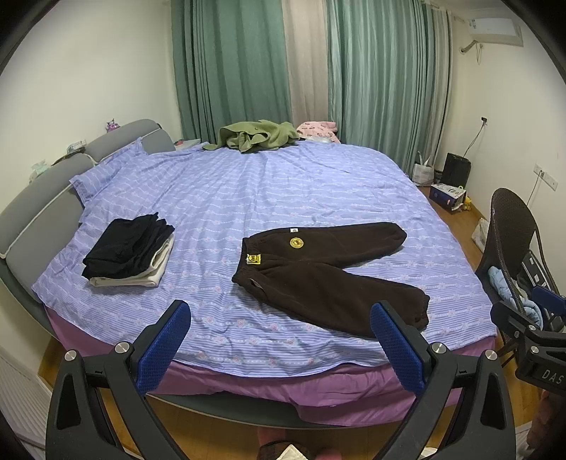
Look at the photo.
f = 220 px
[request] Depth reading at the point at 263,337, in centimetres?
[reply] 47.7 centimeters
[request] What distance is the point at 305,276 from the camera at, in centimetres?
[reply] 56.1 centimeters
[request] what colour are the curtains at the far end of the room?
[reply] Grey-green, with a beige section
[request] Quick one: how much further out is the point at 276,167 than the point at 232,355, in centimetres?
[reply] 72.0 centimeters
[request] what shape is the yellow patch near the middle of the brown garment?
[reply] The patch is round.
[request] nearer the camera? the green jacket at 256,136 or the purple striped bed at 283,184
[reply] the purple striped bed
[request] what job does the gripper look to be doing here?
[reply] It looks like clothes are being folded and stacked on a bed.
